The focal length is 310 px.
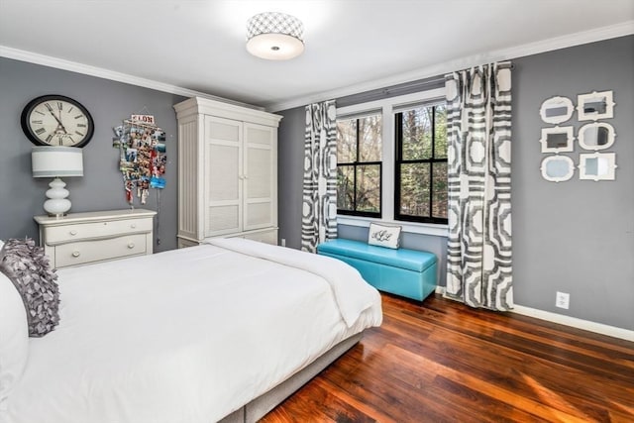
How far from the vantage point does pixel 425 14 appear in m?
2.21

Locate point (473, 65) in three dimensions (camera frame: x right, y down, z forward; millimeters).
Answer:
(1484, -1385, 2984)

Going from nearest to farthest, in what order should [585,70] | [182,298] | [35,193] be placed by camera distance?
1. [182,298]
2. [585,70]
3. [35,193]

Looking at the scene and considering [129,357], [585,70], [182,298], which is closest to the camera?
[129,357]

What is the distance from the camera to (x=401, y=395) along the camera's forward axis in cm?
179

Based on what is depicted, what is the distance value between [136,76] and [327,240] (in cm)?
292

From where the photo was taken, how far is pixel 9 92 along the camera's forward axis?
284 centimetres

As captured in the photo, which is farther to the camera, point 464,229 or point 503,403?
point 464,229

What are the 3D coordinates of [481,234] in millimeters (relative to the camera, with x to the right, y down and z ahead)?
(1556, 215, 2959)

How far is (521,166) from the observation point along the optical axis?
2818mm

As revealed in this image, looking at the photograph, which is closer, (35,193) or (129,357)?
(129,357)

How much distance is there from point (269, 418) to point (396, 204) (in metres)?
2.66

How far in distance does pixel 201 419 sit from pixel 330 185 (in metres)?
3.17

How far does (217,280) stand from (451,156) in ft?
8.18

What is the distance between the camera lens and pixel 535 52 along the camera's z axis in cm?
270

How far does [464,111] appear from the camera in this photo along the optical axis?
3018 millimetres

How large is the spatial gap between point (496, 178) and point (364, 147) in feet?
5.36

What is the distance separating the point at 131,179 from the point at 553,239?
431 cm

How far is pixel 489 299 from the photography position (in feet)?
9.66

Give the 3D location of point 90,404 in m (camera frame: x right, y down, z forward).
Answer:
(-0.73, 0.62, 1.01)

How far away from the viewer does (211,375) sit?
4.13 feet

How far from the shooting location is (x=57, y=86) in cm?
309

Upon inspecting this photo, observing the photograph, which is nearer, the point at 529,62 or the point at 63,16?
the point at 63,16
